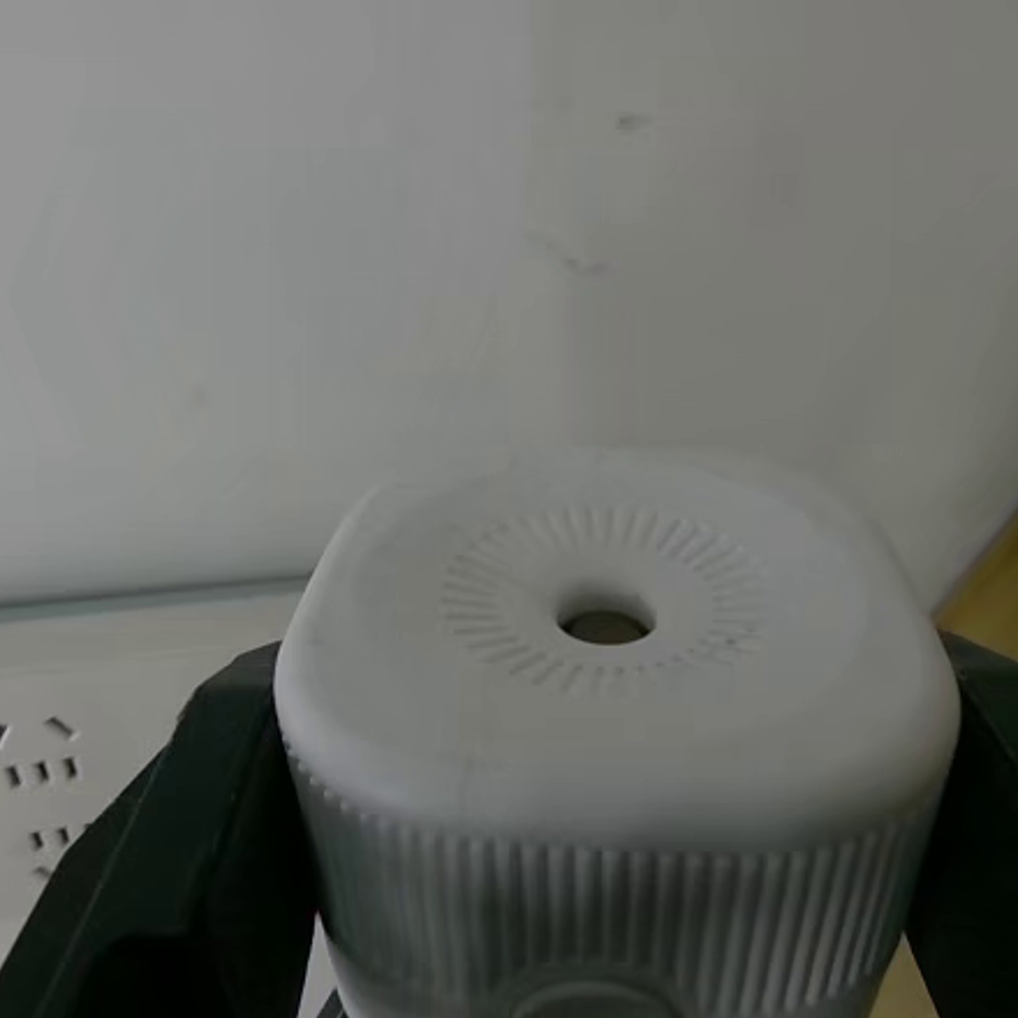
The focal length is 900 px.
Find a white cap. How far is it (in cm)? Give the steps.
Position in the image: (618, 866)
Edge pixels: (299, 780), (940, 780)
Span in pixels = 940 − 299 = 641 px
Physical span ≈ 4.8 cm
Depth = focal length × physical span ÷ span in pixels = 900 × 4.8 ÷ 641 = 6.7 cm
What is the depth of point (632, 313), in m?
0.200
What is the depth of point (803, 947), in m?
0.068
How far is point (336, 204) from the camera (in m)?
0.169
